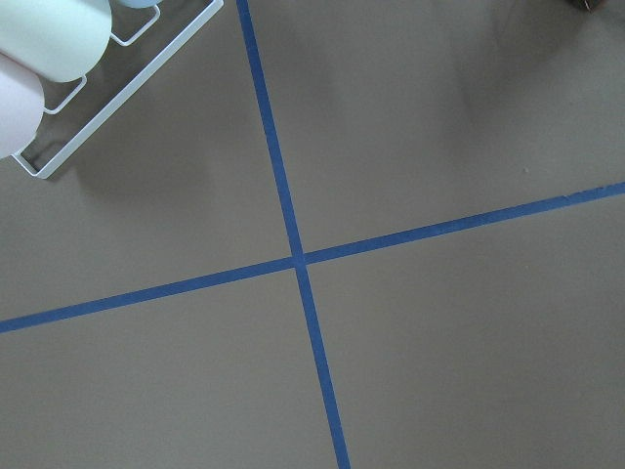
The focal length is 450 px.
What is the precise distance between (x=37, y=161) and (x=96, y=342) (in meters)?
0.17

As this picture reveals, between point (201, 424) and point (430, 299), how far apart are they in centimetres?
22.0

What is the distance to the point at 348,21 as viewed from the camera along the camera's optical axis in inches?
15.54

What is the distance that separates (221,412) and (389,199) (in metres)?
0.23

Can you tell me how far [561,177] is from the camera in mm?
383

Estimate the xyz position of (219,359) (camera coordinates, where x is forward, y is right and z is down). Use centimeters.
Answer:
(38.5, -7.9, 10.3)

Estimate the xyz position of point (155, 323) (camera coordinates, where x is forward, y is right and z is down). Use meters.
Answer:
(0.388, -0.134, 0.074)

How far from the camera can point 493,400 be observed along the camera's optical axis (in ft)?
1.24

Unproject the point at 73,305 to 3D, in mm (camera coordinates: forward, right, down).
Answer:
(391, -206, 59)

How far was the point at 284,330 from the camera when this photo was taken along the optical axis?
38.5cm

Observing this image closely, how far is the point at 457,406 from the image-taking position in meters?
0.38

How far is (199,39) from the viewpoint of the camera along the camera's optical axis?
398mm

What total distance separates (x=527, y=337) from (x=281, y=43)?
0.33 m

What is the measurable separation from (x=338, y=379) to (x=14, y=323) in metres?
0.28

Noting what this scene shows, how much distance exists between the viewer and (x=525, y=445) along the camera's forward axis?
0.37 m

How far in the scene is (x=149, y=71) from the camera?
39.3 centimetres

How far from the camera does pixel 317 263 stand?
0.39 meters

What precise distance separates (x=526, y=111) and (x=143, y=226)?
0.34 meters
